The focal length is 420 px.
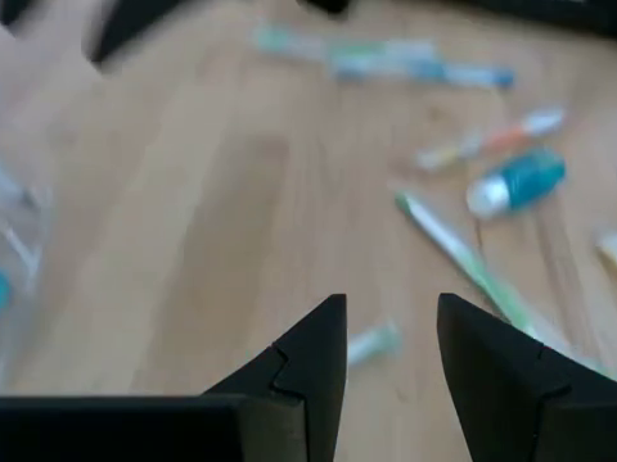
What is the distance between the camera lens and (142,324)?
0.725 feet

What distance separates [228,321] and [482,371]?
17.0 centimetres

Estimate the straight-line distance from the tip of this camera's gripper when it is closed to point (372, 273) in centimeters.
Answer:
14.4

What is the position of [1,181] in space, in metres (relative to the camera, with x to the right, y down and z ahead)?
(-0.181, -0.029, 0.266)

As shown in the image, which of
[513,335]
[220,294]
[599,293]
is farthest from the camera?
[599,293]

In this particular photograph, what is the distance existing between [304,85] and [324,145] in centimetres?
7.2

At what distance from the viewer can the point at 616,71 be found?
434mm

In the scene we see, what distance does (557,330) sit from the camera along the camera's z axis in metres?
0.238

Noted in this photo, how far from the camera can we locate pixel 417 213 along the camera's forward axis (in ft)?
0.905

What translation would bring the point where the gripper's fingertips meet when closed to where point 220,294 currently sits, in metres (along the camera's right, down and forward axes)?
(-0.069, 0.015, 0.127)

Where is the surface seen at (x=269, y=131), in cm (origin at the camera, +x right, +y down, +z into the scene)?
(-2.8, -7.4, 31.5)

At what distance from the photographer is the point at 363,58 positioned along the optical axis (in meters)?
0.383

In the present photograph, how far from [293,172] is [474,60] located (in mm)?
250

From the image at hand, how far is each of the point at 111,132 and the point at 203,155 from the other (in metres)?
0.065

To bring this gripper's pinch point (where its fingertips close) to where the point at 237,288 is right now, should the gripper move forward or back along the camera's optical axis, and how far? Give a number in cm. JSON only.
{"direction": "forward", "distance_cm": 13.0}

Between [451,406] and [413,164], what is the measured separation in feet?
0.573

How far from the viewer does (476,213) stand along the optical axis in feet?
0.942

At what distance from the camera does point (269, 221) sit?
267 millimetres

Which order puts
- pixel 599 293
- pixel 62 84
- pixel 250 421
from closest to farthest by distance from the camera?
pixel 250 421, pixel 599 293, pixel 62 84

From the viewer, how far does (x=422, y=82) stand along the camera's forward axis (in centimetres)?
37.5

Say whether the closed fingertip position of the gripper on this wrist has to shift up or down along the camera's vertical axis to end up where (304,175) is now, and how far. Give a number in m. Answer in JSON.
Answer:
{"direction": "up", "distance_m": 0.059}

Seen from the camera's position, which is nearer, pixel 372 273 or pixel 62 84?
pixel 372 273

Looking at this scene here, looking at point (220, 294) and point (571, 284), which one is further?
point (571, 284)

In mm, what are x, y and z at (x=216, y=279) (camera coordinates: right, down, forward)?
(-51, 27, 240)

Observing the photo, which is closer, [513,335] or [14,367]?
[513,335]

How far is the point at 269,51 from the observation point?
37.5 centimetres

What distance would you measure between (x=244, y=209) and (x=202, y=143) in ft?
0.218
